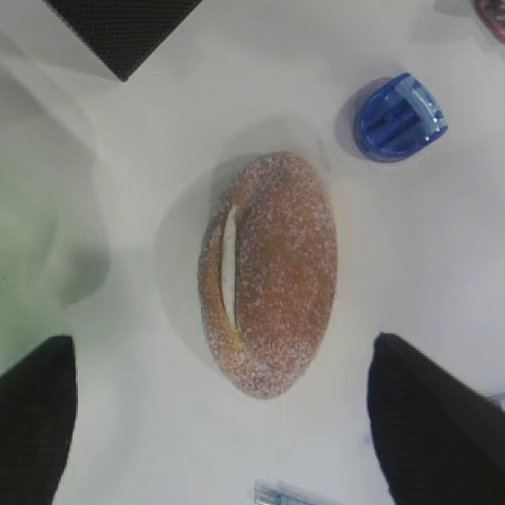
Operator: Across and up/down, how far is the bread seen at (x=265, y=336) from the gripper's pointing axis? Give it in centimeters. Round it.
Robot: 2 cm right, 4 cm down
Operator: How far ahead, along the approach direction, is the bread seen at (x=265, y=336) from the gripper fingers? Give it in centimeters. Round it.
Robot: about 8 cm
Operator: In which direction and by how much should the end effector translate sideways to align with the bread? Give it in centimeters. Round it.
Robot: 2 cm right
